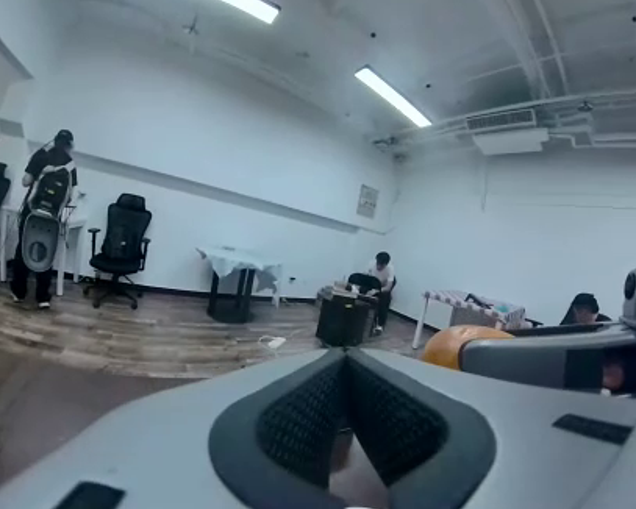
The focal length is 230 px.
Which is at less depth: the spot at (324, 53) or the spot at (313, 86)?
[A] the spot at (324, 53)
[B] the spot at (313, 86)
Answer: [A] the spot at (324, 53)
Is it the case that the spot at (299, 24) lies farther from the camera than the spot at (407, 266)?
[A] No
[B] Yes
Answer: [A] No
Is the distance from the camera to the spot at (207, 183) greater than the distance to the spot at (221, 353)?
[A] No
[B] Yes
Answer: [B] Yes
